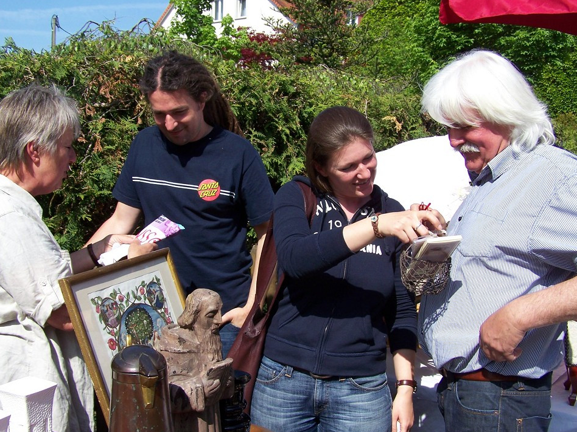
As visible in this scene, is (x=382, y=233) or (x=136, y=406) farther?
(x=382, y=233)

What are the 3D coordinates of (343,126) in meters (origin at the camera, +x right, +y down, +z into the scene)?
(0.20, -0.33, 2.03)

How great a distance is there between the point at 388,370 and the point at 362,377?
43.5 inches

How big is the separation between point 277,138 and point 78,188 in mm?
1649

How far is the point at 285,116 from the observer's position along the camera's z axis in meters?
4.40

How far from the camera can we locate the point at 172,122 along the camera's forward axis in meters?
2.46

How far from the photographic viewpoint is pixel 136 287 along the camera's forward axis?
1.72 metres

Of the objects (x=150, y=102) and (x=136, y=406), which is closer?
(x=136, y=406)

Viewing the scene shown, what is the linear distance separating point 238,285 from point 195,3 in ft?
59.5

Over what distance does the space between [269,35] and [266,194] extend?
21041 mm

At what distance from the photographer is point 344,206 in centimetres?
215

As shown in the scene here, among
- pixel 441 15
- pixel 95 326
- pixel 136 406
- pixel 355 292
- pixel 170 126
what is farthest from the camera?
pixel 441 15

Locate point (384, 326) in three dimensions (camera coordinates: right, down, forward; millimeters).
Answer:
(379, 435, 2152)

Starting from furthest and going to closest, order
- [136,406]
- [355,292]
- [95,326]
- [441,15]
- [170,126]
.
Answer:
1. [441,15]
2. [170,126]
3. [355,292]
4. [95,326]
5. [136,406]

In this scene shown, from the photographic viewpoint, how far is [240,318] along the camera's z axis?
244 cm

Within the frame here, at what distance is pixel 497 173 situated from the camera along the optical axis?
187 centimetres

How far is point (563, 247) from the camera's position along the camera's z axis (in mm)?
1648

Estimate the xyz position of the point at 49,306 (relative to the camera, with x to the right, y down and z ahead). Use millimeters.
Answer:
(-718, 273, 1642)

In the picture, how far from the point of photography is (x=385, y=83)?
28.6ft

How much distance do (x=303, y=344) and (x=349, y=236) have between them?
20.6 inches

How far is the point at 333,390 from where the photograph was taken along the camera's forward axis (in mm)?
2035

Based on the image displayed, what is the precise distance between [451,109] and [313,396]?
3.77 ft
